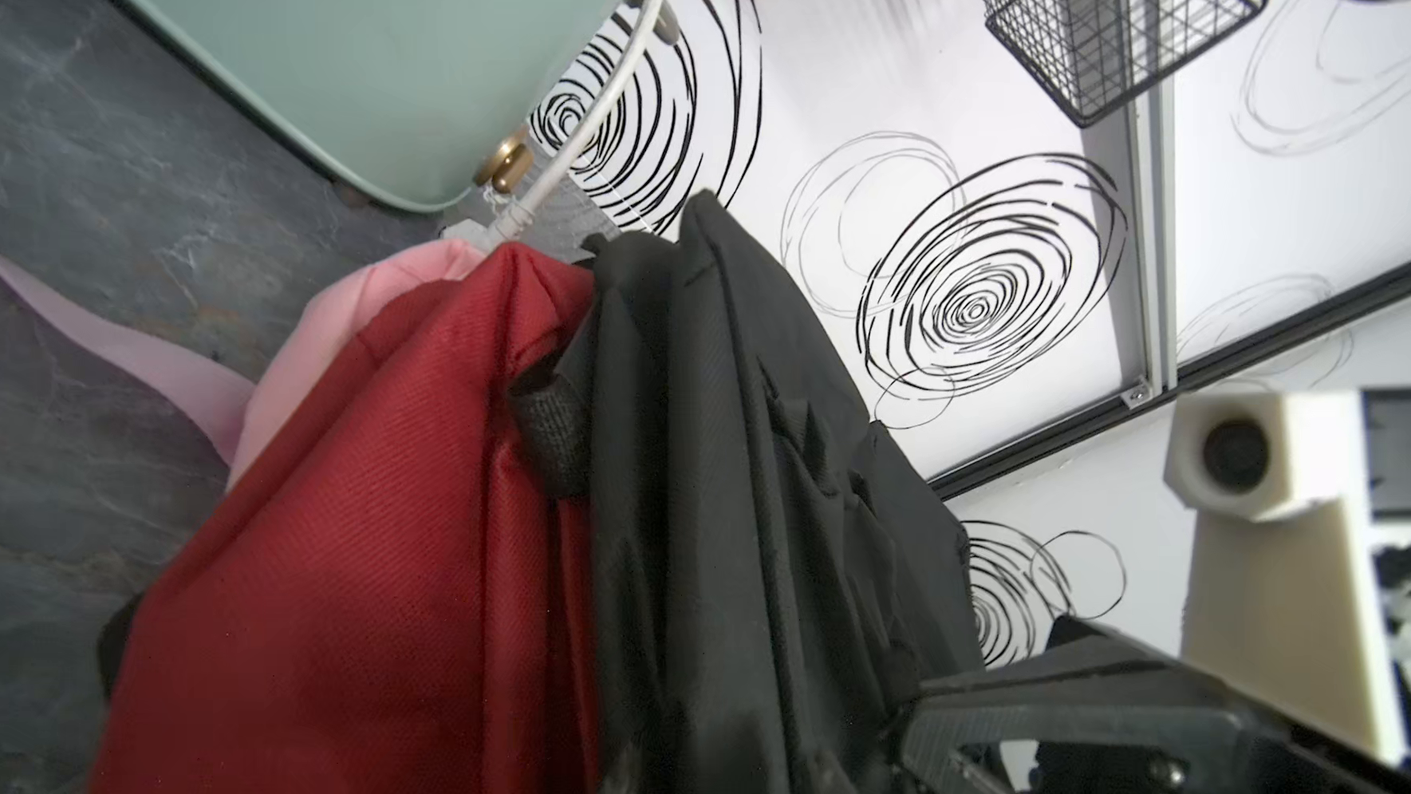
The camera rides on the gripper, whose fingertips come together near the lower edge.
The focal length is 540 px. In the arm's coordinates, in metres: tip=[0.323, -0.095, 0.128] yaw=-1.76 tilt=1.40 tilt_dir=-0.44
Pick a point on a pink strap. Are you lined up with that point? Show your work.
Pink strap: at (205, 387)
Spot straight below the gripper: (720, 768)
Error right in the image ≈ -0.098 m
Error up in the image ≈ 0.100 m
Image right, in the arm's axes = (cos(yaw), sin(yaw)) = (cos(-1.76), sin(-1.76)) = (-0.188, -0.982)
Image up, in the arm's axes = (-sin(yaw), cos(yaw)) = (0.982, -0.188)
Move = error right * image right + error up * image up = -0.098 * (-0.188, -0.982) + 0.100 * (0.982, -0.188) = (0.117, 0.077) m
New position = tip + move = (0.323, -0.095) + (0.117, 0.077) = (0.440, -0.018) m
Distance to move = sqrt(0.117^2 + 0.077^2) = 0.140 m
Lined up (within 0.02 m)? 0.140 >= 0.02, so no
